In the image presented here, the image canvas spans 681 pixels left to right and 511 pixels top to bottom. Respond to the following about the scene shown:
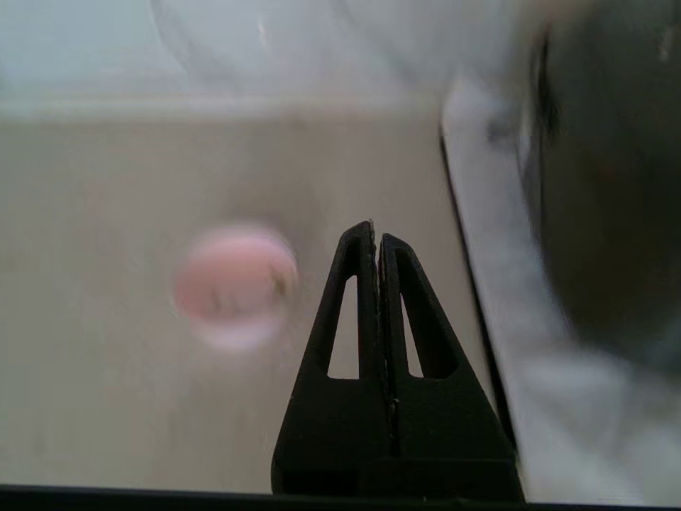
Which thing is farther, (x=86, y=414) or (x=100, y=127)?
(x=100, y=127)

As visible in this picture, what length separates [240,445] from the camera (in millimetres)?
368

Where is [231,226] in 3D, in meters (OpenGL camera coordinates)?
(-0.127, 0.033, -0.534)

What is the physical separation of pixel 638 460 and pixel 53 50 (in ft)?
2.637

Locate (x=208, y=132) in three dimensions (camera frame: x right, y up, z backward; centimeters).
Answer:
(-19.1, 17.7, -66.2)

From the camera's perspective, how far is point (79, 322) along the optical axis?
1.452ft

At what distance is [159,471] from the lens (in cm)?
35.4

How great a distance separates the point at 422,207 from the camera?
558 millimetres

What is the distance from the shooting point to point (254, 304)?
0.453 meters

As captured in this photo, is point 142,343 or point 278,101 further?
point 278,101

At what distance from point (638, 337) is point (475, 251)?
188 millimetres

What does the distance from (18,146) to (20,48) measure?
0.132 metres

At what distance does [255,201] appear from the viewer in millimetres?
564

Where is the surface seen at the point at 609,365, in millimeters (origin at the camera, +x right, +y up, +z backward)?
(235, -97, -406)

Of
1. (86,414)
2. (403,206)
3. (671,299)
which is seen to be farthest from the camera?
(403,206)

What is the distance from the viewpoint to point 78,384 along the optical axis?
401mm

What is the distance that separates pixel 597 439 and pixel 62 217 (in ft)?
1.957

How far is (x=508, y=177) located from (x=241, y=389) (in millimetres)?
397

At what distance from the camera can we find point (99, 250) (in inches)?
19.95

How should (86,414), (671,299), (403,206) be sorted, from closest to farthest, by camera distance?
(671,299) < (86,414) < (403,206)

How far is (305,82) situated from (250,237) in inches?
11.75

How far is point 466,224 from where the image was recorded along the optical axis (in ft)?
1.714
